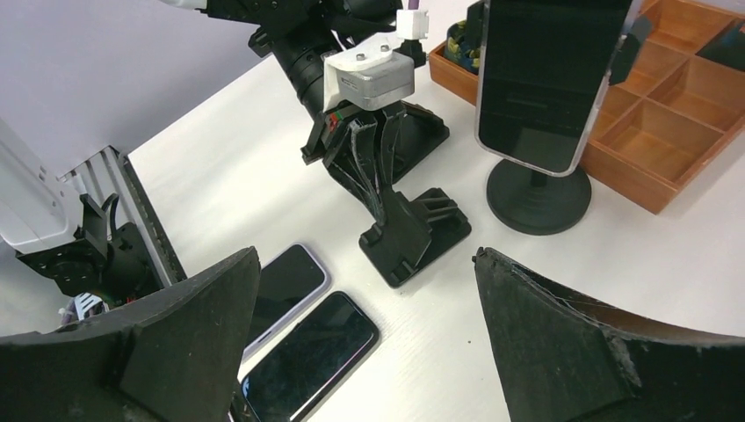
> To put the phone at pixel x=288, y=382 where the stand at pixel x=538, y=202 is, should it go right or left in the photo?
right
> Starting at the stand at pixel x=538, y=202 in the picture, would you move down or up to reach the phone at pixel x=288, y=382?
down
